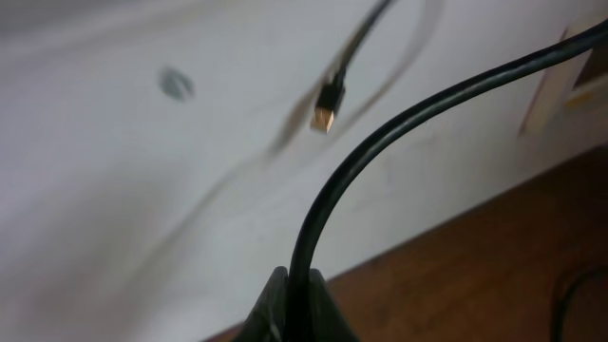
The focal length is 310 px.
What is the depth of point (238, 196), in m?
0.266
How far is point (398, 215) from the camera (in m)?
0.395
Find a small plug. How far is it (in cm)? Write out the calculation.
Location: (332, 91)
Endpoints: (319, 129), (336, 83)
Apparent size = sqrt((336 - 319)^2 + (129 - 83)^2) = 49 px
True size: about 3.8 cm
Distance = focal length * true size / apparent size = 310 * 3.8 / 49 = 24.0 cm
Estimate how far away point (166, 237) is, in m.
0.263
